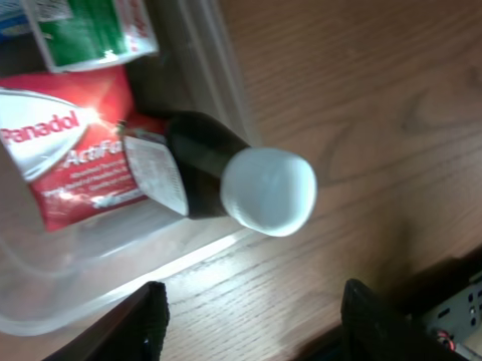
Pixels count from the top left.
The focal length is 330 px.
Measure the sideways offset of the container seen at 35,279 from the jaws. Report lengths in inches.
5.8 inches left.
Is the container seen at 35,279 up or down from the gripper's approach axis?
Down.
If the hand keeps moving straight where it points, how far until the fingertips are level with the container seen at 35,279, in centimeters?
Approximately 10.3 centimeters.
